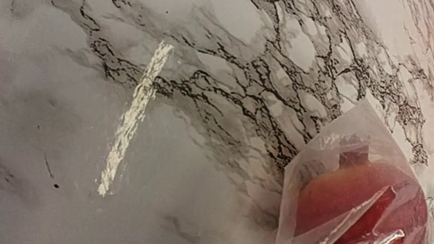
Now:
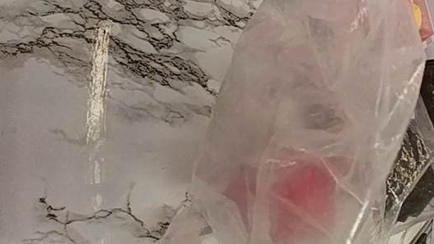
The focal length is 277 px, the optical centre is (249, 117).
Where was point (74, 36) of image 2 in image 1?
[230, 98]
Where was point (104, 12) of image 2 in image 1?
[271, 81]
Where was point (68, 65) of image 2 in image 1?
[212, 135]
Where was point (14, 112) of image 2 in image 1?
[117, 172]
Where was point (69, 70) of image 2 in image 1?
[211, 143]
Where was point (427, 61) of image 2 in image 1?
moved
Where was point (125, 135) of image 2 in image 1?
[246, 242]
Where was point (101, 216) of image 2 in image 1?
out of view
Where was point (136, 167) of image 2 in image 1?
out of view
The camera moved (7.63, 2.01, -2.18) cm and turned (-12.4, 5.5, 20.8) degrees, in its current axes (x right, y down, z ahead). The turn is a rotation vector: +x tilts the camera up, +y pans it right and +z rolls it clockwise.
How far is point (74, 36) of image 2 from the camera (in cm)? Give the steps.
Same point in image 1: (230, 98)
Lens distortion: too large to triangulate
Depth by eye ≈ 13.4 cm
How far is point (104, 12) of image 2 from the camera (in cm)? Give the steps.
Same point in image 1: (271, 81)
Lens distortion: too large to triangulate
Depth by eye ≈ 14.7 cm
